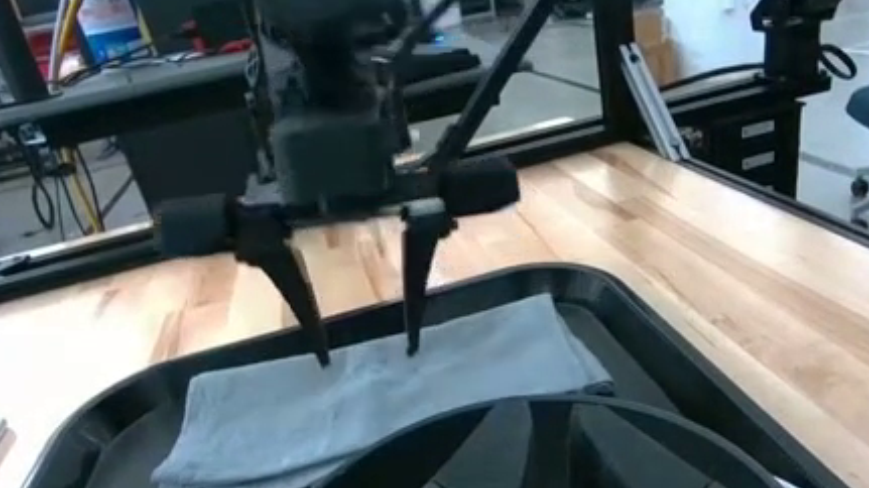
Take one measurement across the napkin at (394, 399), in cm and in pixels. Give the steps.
True span ≈ 23.4 cm
Edge pixels: (170, 452), (592, 353)
Span in pixels = √((592 − 170)² + (452 − 353)²) = 433 px
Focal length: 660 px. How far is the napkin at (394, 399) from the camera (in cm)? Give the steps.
Depth = focal length × true span / span in pixels = 660 × 23.4 / 433 = 35.7 cm
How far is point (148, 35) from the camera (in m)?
1.226
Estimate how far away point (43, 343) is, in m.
0.549
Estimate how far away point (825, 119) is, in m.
3.099
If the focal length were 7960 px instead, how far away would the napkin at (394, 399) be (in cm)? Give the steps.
Depth = focal length × true span / span in pixels = 7960 × 23.4 / 433 = 430.2 cm
